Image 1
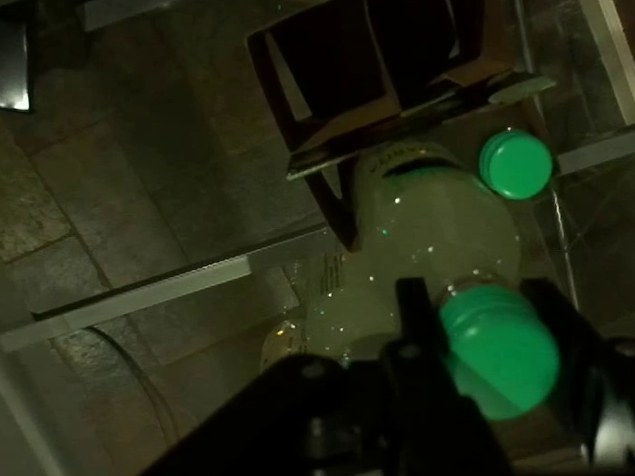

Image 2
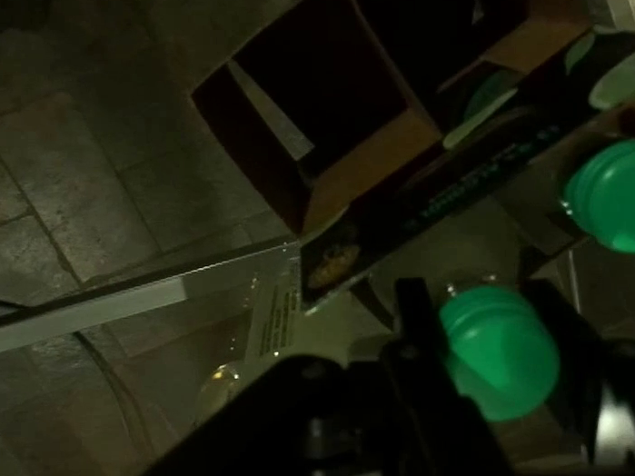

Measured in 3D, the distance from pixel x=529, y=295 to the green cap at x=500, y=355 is 3 cm.
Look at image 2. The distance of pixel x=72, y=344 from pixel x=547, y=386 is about 31 cm.
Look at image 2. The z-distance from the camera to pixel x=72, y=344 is 38 cm.
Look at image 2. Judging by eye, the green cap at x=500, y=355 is 13 cm from the camera.
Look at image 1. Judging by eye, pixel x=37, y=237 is 126 cm from the camera.
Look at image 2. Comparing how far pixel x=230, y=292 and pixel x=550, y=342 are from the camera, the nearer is pixel x=550, y=342.
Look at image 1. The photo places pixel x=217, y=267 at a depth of 46 cm.
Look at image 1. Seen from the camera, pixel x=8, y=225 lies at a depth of 126 cm.
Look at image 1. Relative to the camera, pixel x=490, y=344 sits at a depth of 14 cm.
